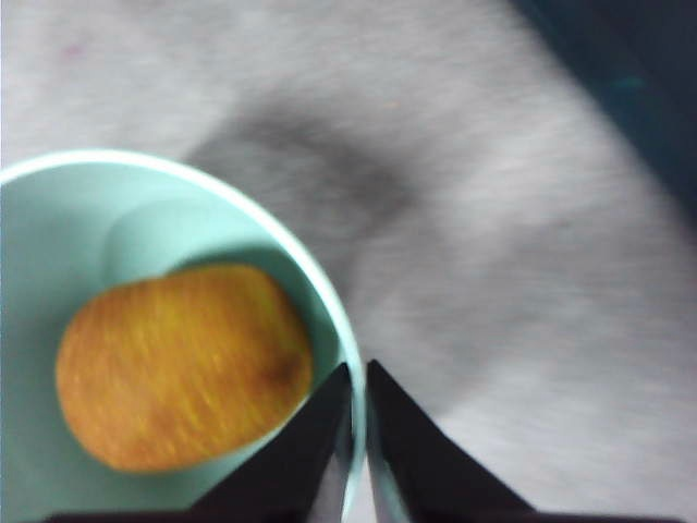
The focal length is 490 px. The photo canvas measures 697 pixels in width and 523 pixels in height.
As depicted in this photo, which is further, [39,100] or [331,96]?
[39,100]

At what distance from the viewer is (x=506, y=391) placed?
157 millimetres

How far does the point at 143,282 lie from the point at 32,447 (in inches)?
2.36

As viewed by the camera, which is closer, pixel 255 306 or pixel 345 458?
pixel 345 458

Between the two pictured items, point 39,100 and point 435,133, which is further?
point 39,100

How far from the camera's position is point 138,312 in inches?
5.09

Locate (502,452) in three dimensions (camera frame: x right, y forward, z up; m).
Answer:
(0.048, 0.163, -0.064)

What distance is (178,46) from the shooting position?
15.2cm

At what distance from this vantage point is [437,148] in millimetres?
142

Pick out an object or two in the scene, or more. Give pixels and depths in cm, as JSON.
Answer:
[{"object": "mint-teal bowl", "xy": [64, 218], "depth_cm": 13.4}, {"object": "orange-brown fruit", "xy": [179, 365], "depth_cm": 12.4}]

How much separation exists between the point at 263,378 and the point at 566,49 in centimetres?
11.5

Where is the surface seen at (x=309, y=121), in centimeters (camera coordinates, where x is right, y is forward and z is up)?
(-1.4, 14.9, 4.2)

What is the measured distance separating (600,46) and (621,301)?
0.229 ft

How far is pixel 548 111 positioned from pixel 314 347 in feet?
0.306

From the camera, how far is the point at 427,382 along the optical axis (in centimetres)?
16.3

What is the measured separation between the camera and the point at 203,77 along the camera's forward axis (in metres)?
0.153

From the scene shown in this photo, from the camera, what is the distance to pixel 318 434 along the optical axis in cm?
8.7

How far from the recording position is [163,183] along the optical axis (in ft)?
0.431
